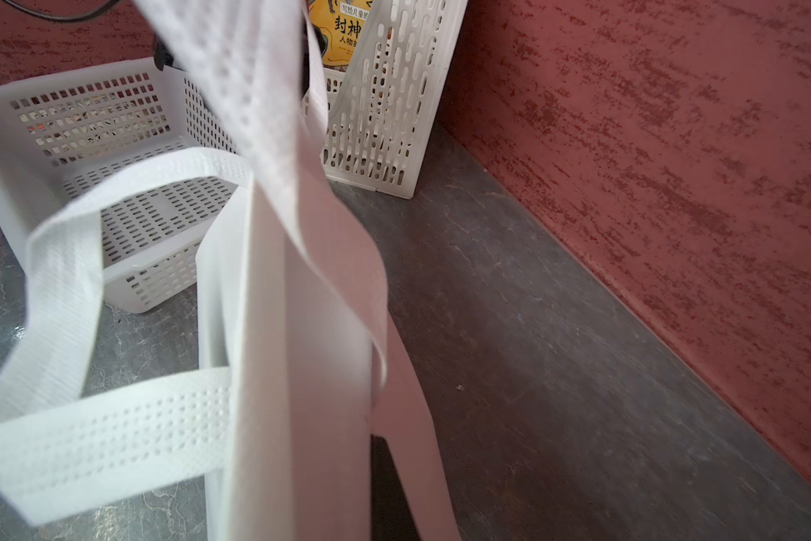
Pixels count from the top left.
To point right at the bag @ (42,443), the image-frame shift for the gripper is up.
